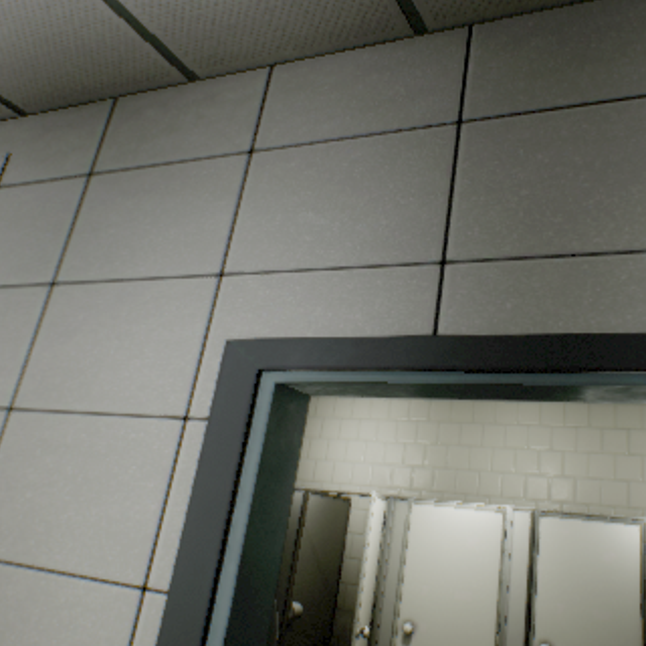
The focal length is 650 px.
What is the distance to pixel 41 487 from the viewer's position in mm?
2384

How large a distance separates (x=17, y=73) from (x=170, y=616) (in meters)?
2.27

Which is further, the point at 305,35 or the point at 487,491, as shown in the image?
the point at 487,491

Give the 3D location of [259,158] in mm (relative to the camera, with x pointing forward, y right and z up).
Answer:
(2397, -207, 599)

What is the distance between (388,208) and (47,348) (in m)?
1.41

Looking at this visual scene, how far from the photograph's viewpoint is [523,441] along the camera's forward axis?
6463mm

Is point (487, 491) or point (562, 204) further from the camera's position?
point (487, 491)

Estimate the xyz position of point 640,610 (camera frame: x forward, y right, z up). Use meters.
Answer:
(4.44, 2.33, -2.10)

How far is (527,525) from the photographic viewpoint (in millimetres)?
5064

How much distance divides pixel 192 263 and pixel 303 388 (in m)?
0.65

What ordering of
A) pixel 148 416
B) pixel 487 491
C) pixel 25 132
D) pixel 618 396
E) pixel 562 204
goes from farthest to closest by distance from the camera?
pixel 487 491, pixel 25 132, pixel 148 416, pixel 562 204, pixel 618 396

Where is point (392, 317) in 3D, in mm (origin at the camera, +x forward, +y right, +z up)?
(1879, 216, 16)

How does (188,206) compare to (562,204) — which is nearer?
(562,204)

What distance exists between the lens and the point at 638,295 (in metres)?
1.51

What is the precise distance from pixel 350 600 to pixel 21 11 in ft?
20.1

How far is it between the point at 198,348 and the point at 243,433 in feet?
1.24

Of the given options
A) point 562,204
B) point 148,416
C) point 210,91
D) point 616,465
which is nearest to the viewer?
point 562,204

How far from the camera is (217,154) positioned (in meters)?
2.52

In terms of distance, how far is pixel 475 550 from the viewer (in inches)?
204

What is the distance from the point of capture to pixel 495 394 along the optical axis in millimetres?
1764

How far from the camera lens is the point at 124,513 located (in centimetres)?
216

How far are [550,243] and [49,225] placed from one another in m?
2.10

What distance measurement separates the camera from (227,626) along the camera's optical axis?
184 cm
